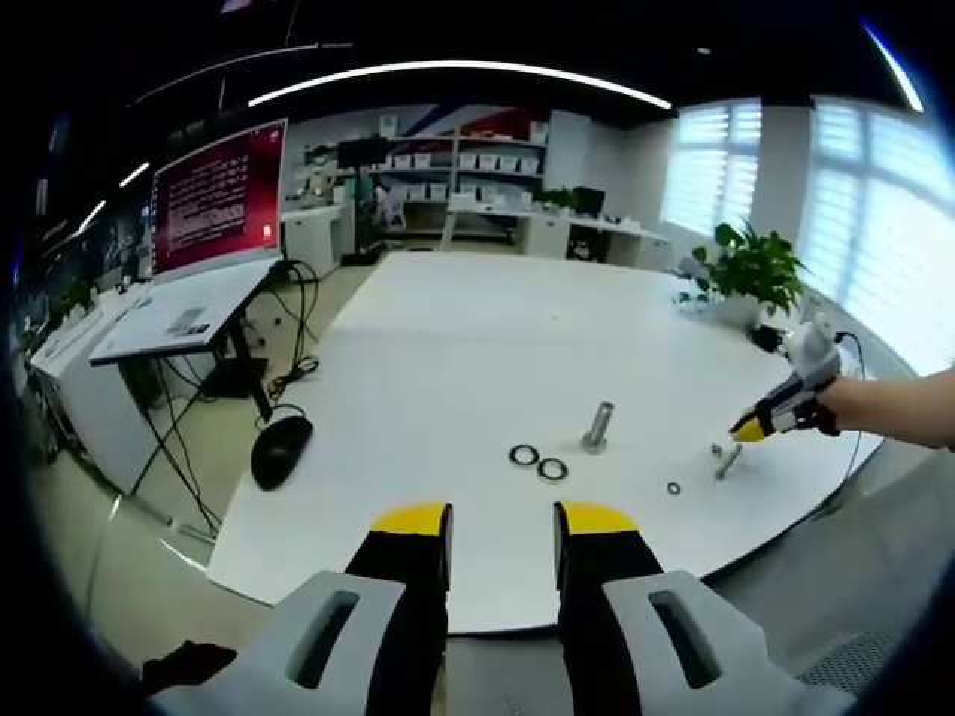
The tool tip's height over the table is 18 centimeters.
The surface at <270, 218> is 25 centimeters above the table.
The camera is 29 centimeters above the table.
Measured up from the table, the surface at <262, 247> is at 21 centimeters.
